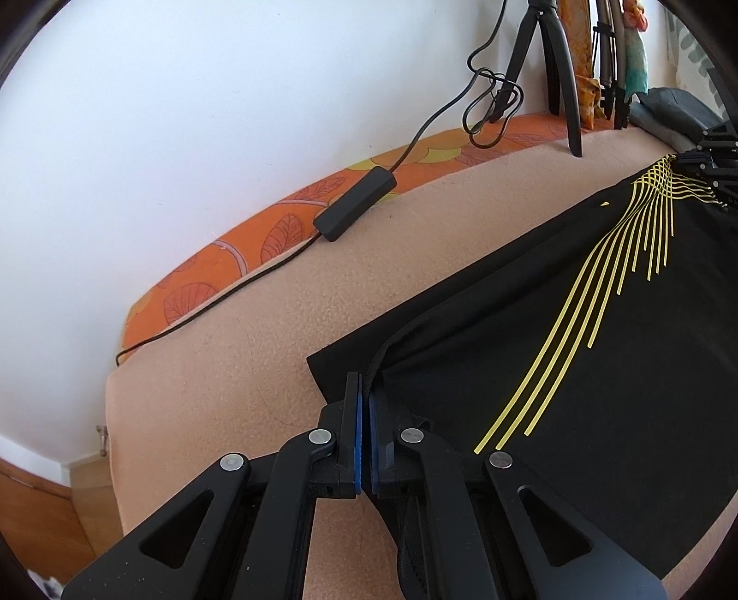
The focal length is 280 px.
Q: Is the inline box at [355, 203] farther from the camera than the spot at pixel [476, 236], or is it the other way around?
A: The inline box at [355, 203]
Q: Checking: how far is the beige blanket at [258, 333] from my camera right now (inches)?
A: Approximately 6.9 in
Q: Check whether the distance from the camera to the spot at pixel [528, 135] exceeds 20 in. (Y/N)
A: N
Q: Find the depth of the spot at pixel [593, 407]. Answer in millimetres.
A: Approximately 93 mm
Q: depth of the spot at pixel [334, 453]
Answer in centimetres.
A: Approximately 7.5 cm
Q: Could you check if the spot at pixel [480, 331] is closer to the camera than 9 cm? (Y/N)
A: N
